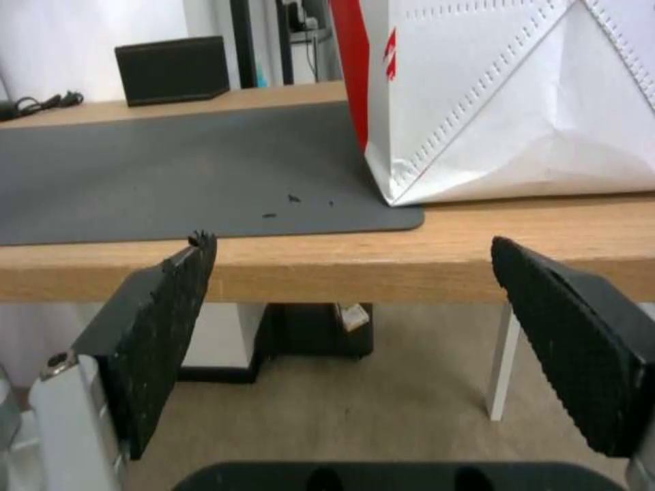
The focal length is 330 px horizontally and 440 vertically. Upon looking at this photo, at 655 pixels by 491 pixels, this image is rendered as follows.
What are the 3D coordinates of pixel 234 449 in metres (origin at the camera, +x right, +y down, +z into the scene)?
(-0.304, 0.495, 1.052)

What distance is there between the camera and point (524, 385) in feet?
3.782

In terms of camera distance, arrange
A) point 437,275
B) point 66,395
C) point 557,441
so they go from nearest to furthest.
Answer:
point 66,395
point 437,275
point 557,441

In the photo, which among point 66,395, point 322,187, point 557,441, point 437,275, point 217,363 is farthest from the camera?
point 217,363

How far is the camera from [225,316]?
1150mm

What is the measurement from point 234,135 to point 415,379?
97.5cm

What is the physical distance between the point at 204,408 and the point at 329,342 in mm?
483

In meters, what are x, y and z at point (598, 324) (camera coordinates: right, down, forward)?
(0.064, 0.014, 0.077)

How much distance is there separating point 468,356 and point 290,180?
1.148 meters

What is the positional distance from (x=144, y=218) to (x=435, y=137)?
24.8cm

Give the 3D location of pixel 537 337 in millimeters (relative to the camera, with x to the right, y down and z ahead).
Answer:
(63, 22, 99)

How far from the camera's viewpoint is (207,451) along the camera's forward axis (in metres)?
1.053

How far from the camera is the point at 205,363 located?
1.242m

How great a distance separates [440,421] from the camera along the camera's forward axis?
1067mm

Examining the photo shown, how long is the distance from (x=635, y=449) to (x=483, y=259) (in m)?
0.130

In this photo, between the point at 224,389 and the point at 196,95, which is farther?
the point at 224,389

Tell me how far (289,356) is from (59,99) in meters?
0.939

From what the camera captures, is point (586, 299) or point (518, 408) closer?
point (586, 299)

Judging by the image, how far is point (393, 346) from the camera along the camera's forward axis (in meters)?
1.306

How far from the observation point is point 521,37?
206mm

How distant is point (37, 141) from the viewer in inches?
22.08

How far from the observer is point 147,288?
91 mm

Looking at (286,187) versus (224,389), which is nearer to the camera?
(286,187)
